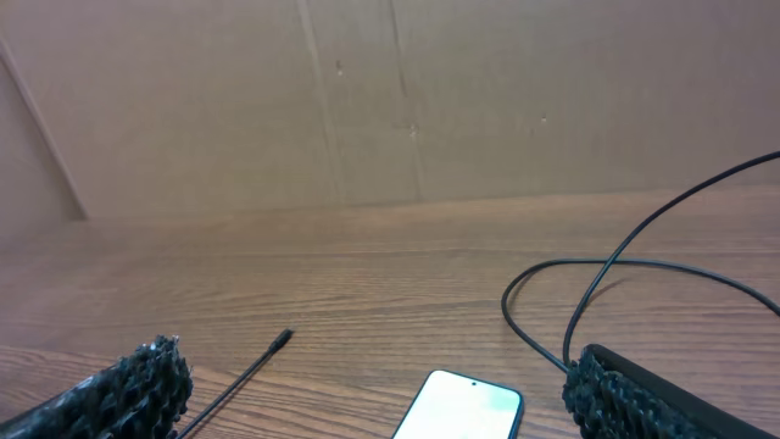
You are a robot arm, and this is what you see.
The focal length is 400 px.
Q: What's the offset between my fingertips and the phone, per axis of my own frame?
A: 2.2 inches to the right, 6.6 inches down, 5.0 inches forward
